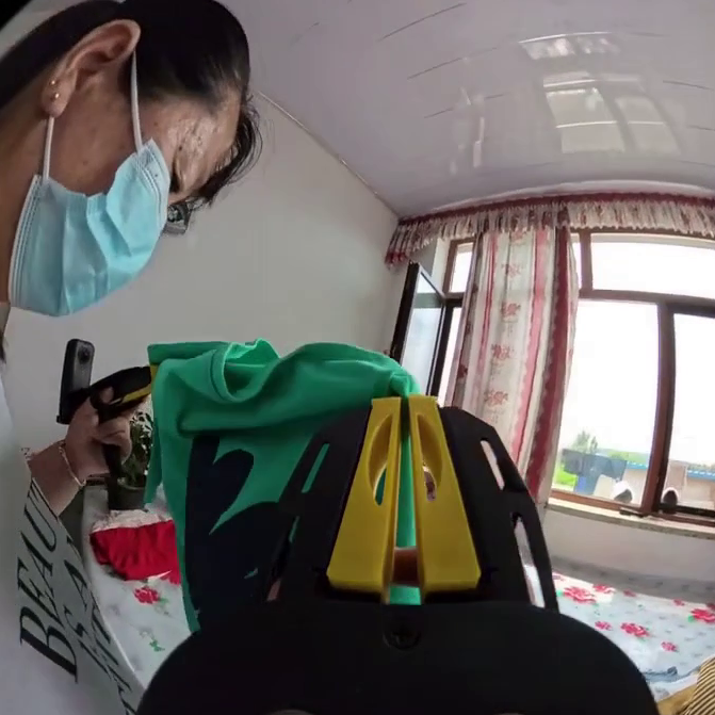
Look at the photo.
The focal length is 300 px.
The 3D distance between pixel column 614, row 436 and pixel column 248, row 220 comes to 3.08 m.
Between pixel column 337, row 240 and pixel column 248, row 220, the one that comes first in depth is pixel column 248, row 220.
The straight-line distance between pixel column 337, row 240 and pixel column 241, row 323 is 1.17 m.
